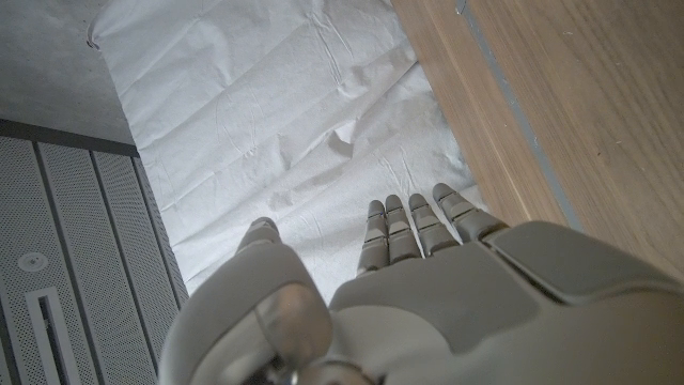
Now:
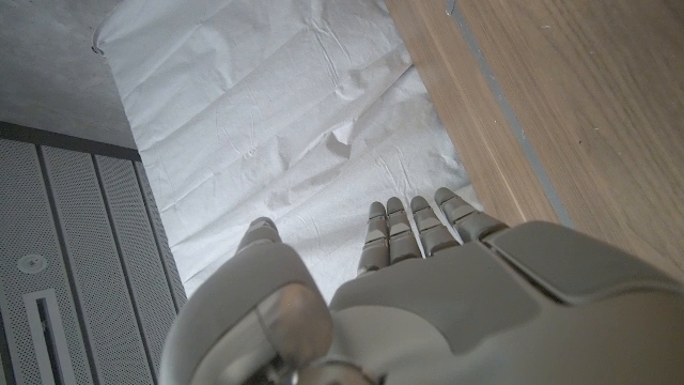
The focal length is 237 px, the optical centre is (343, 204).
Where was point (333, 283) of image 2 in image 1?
[336, 284]
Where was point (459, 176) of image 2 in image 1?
[463, 177]
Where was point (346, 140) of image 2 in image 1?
[349, 139]
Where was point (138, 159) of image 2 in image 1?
[137, 156]
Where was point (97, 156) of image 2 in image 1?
[96, 153]
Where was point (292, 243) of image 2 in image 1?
[293, 243]
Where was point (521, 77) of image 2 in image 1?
[536, 83]
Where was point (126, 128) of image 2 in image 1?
[124, 125]
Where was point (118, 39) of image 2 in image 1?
[113, 33]
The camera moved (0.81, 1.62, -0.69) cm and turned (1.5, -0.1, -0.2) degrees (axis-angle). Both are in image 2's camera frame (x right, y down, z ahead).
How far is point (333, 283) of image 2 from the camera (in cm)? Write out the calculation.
In image 1: (336, 284)
Lens distortion: small
Corrected for the turn = (336, 284) rotated by (-1.5, 0.1, 0.2) degrees = (336, 291)
Disparity in y = 291 - 283 = 8 px, too small to triangulate
Depth by eye ≈ 59.8 cm
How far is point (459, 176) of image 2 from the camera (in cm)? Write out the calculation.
In image 1: (463, 177)
Lens distortion: small
Corrected for the turn = (463, 177) rotated by (-1.5, 0.1, 0.2) degrees = (463, 184)
Disparity in y = 184 - 176 = 8 px, too small to triangulate
Depth by eye ≈ 56.6 cm
